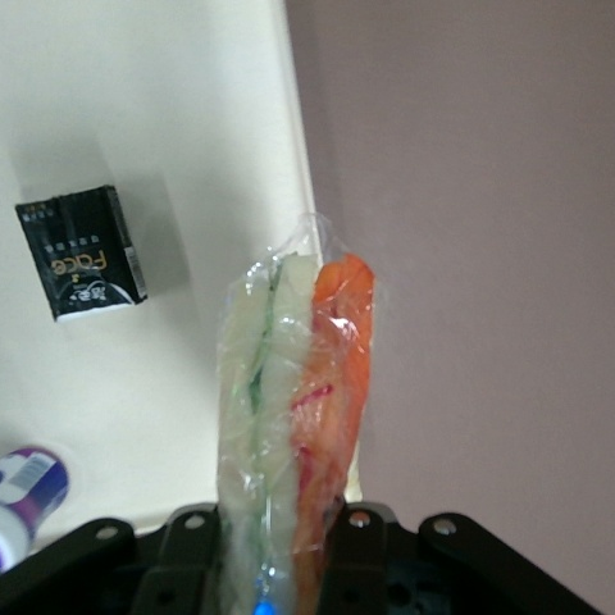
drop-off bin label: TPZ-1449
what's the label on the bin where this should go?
TPZ-1449
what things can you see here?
a clear bag of green and orange sticks, a black packet, a purple and white container, a white surface and black gripper jaws.
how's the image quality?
a bit soft and grainy
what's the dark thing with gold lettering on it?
a small black packet that says face
teleop here, will the small black packet at pixel (81, 253) fit between the pads at 1 inch open? (Y/N)
N
